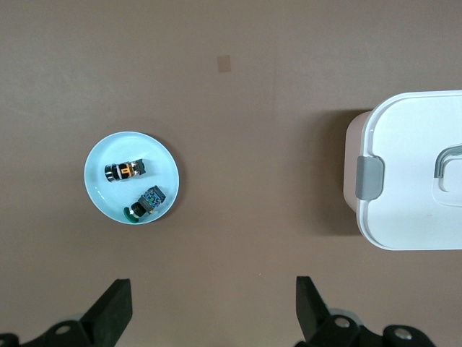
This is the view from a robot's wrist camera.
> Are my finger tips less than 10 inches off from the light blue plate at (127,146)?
No
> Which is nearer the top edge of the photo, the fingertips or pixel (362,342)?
The fingertips
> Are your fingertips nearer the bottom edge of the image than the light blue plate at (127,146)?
Yes
